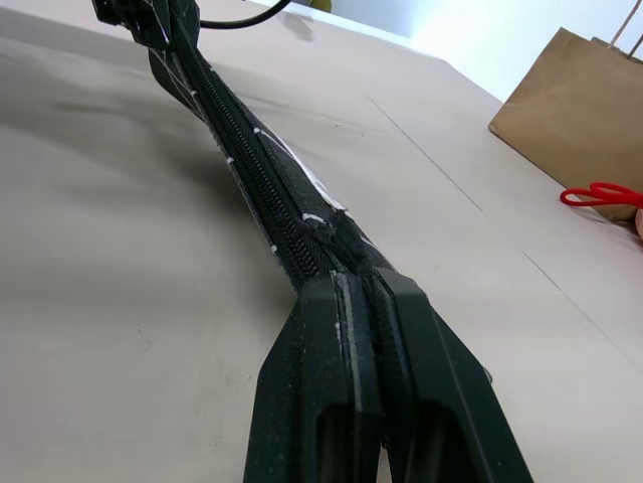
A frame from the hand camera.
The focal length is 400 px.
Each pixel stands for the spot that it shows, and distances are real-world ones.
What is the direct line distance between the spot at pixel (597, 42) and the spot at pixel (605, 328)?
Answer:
about 38.3 centimeters
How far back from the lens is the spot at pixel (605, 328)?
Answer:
about 28.7 centimeters
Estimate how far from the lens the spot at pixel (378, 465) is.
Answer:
about 6.4 centimeters
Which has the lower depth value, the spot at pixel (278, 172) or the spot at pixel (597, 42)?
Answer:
the spot at pixel (278, 172)
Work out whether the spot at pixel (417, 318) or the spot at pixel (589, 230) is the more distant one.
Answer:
the spot at pixel (589, 230)
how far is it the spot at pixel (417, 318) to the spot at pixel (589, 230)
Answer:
about 45.0 centimeters
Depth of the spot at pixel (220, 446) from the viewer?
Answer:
about 13.4 centimeters
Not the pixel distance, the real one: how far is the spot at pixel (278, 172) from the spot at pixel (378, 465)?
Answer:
about 8.8 centimeters
